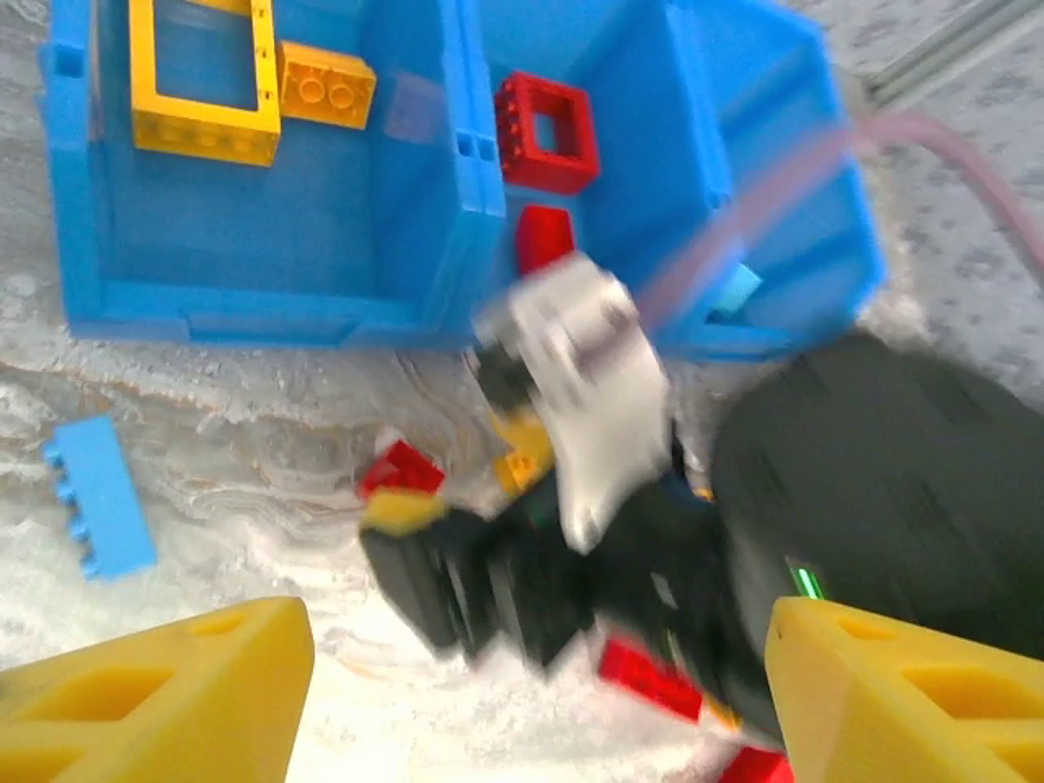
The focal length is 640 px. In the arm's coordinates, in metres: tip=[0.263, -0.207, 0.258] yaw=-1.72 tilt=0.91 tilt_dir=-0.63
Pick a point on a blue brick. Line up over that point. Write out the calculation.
Blue brick: at (98, 496)
Spot straight below the gripper: (267, 616)
Error right in the image ≈ -0.072 m
Error up in the image ≈ 0.044 m
Image right, in the arm's axes = (cos(yaw), sin(yaw)) = (cos(-1.72), sin(-1.72)) = (-0.149, -0.989)
Image up, in the arm's axes = (-sin(yaw), cos(yaw)) = (0.989, -0.149)
Move = error right × image right + error up × image up = -0.072 × (-0.149, -0.989) + 0.044 × (0.989, -0.149) = (0.054, 0.065) m
Target = tip + move = (0.263, -0.207) + (0.054, 0.065) = (0.317, -0.142) m
Length of the move = √(0.054² + 0.065²) = 0.085 m
Lined up already (within 0.02 m)? 0.085 ≥ 0.02, so no
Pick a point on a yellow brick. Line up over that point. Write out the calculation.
Yellow brick: at (327, 85)
Spot straight below the gripper: (267, 616)
Error right in the image ≈ -0.010 m (measured parallel to the ground, though from here the point appears right of the landing spot)
Error up in the image ≈ 0.276 m
Image right, in the arm's axes = (cos(yaw), sin(yaw)) = (cos(-1.72), sin(-1.72)) = (-0.149, -0.989)
Image up, in the arm's axes = (-sin(yaw), cos(yaw)) = (0.989, -0.149)
Move = error right × image right + error up × image up = -0.010 × (-0.149, -0.989) + 0.276 × (0.989, -0.149) = (0.274, -0.031) m
Target = tip + move = (0.263, -0.207) + (0.274, -0.031) = (0.537, -0.238) m
Length of the move = √(0.274² + (-0.031)²) = 0.276 m
Lined up already (within 0.02 m)? 0.276 ≥ 0.02, so no
